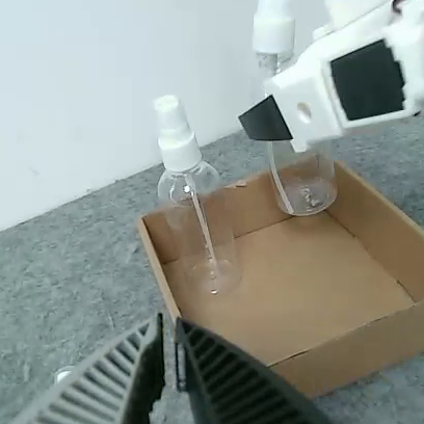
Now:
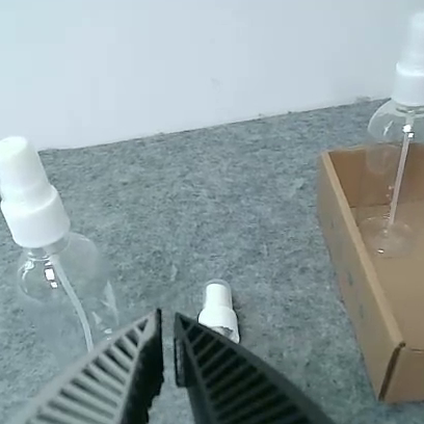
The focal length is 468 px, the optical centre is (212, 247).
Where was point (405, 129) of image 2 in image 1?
[186, 189]
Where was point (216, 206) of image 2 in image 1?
[60, 291]
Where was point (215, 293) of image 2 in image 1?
hidden
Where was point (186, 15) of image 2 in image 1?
out of view
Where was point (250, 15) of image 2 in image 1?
[49, 106]
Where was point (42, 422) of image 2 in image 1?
on the gripper
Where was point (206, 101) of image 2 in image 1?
[33, 190]
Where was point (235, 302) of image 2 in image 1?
hidden
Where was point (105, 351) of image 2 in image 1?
on the gripper
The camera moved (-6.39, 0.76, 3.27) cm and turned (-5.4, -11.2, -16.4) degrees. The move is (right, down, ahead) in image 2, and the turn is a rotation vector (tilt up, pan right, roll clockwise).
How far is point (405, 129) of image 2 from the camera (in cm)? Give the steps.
Match in image 1: (186, 189)
Lens distortion: small
Corrected for the turn = (186, 189) rotated by (5.4, 11.2, 16.4) degrees = (302, 151)
Shift in x = 302 - 405 = -103 px
Pixels from centre = 302 - 212 = 90 px
Depth = (focal length * move right - pixels from centre * move ahead) / shift = (468 * (-6.39) - 90 * 3.27) / (-103) = (-2990.52 - 294.3) / (-103) = -3284.82 / (-103) = 31.9 cm
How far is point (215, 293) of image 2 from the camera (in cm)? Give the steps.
Match in image 1: hidden, so can't triangulate
Estimated depth: about 36.6 cm
